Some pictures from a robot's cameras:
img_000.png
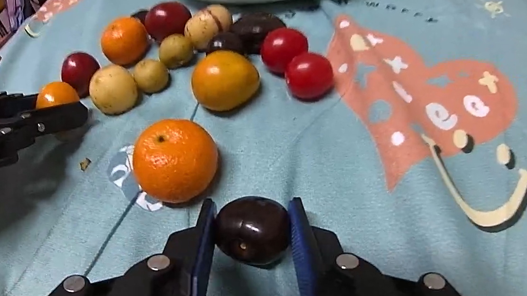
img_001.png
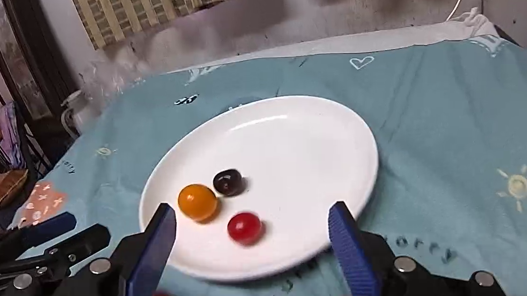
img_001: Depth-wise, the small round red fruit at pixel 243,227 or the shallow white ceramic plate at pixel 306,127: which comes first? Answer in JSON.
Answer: {"value": "small round red fruit"}
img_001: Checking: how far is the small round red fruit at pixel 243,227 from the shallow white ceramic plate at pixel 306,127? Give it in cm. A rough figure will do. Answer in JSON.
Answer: {"value_cm": 16}
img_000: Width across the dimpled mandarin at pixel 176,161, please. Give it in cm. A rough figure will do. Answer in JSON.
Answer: {"value_cm": 4}
